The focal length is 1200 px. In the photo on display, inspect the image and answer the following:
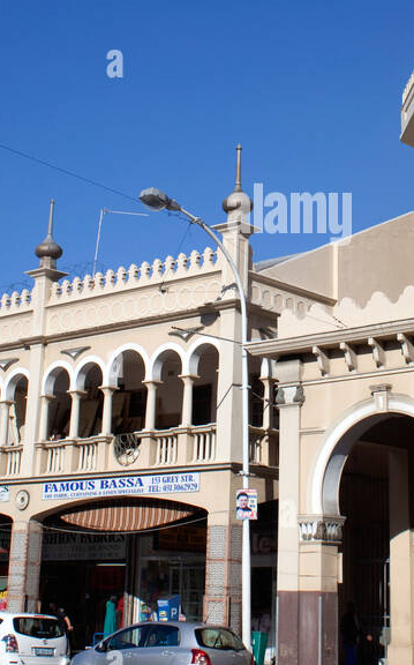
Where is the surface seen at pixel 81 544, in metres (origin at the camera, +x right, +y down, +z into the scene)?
(-3.40, 5.75, 33.29)

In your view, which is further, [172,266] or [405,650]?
[172,266]

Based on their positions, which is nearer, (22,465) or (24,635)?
(24,635)

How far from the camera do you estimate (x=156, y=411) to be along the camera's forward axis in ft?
105

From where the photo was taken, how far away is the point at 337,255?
31.6 meters

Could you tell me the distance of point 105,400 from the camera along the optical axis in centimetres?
3081

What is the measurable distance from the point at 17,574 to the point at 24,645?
24.2 ft

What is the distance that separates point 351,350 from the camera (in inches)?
888

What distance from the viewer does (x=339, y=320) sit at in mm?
22743

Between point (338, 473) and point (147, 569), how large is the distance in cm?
1061

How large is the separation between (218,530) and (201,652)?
6.35 meters

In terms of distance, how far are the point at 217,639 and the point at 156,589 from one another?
1093 cm

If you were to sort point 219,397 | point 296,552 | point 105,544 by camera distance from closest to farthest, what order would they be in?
point 296,552 < point 219,397 < point 105,544

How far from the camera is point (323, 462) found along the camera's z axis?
22.7 m

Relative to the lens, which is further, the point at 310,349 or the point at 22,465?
the point at 22,465

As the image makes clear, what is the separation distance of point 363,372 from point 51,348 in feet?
41.8

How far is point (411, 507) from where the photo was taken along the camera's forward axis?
2593cm

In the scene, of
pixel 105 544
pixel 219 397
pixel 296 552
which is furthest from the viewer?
pixel 105 544

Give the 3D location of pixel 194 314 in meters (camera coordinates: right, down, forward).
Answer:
(-0.30, -0.44, 28.83)

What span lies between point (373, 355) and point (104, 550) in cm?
1301

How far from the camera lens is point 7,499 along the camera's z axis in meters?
33.0

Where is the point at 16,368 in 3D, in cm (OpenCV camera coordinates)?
(-525, 99, 3373)

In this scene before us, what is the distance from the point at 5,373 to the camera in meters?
34.0
